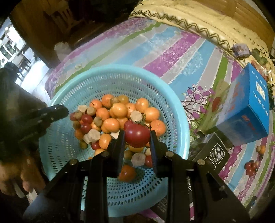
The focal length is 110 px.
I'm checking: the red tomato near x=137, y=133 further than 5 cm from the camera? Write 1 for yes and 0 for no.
1
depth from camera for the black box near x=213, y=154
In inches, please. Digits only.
5.7
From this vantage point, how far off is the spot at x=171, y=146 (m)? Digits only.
0.190
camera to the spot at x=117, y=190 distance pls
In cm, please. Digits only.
19.0
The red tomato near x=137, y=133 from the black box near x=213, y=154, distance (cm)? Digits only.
16.2
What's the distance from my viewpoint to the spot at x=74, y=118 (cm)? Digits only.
26.8
